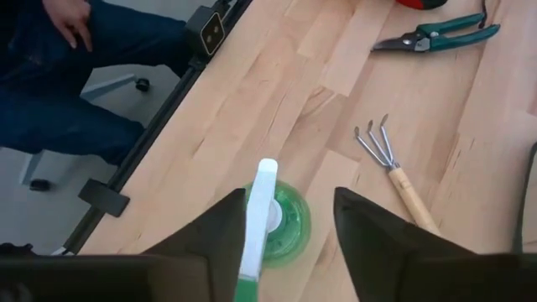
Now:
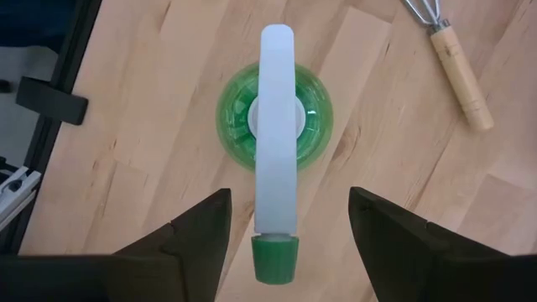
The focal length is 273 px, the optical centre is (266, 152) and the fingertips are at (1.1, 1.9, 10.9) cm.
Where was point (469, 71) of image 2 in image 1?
[419, 201]
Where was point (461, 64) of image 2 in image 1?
[412, 195]
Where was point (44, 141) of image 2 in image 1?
[86, 227]
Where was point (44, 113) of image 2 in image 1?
[95, 205]
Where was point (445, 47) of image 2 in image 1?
[398, 182]
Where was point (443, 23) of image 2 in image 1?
[395, 165]
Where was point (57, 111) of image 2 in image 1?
[105, 205]
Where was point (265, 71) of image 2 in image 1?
[256, 187]
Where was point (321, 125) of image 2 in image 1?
[302, 229]
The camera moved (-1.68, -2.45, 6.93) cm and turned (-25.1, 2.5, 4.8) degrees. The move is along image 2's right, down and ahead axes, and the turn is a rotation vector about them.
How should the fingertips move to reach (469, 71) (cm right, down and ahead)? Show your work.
Same point in image 1: (419, 201)
Lens distortion: small
Without the rotation = (419, 201) rotated by (25.1, -2.5, -4.8) degrees = (406, 67)
Parallax in x = 406 - 469 = -63 px
Pixels from centre = 406 - 266 = 140 px
Depth = (focal length * move right - pixels from centre * move ahead) / parallax = (273 * (-1.68) - 140 * 6.93) / (-63) = (-458.64 - 970.2) / (-63) = -1428.84 / (-63) = 22.7 cm
Right of the camera ~ 17.2 cm
Down from the camera ~ -6.8 cm
From the fingertips = (right, down, depth) - fingertips = (17.2, -6.8, 22.7) - (1.1, 1.9, 10.9) = (16.1, -8.7, 11.8) cm
Between the fingers? no
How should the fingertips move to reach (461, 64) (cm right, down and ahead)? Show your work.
Same point in image 1: (412, 195)
Lens distortion: small
Without the rotation = (412, 195) rotated by (25.1, -2.5, -4.8) degrees = (400, 61)
Parallax in x = 400 - 461 = -61 px
Pixels from centre = 400 - 266 = 134 px
Depth = (focal length * move right - pixels from centre * move ahead) / parallax = (273 * (-1.68) - 134 * 6.93) / (-61) = (-458.64 - 928.62) / (-61) = -1387.26 / (-61) = 22.7 cm
Right of the camera ~ 16.5 cm
Down from the camera ~ -7.5 cm
From the fingertips = (right, down, depth) - fingertips = (16.5, -7.5, 22.7) - (1.1, 1.9, 10.9) = (15.4, -9.4, 11.8) cm
Between the fingers? no
